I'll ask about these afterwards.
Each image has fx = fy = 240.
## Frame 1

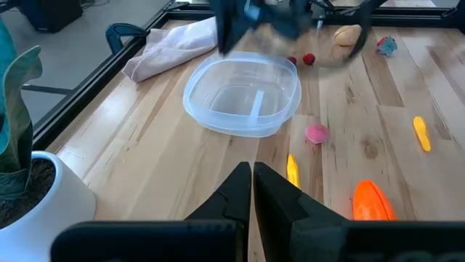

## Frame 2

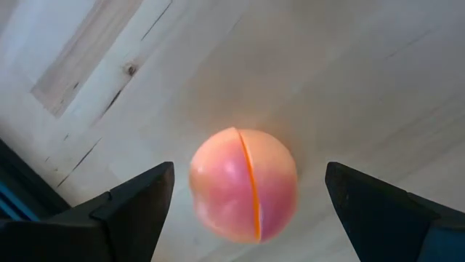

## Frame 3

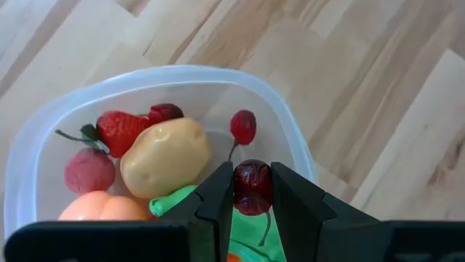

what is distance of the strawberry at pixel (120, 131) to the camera 6 inches or so.
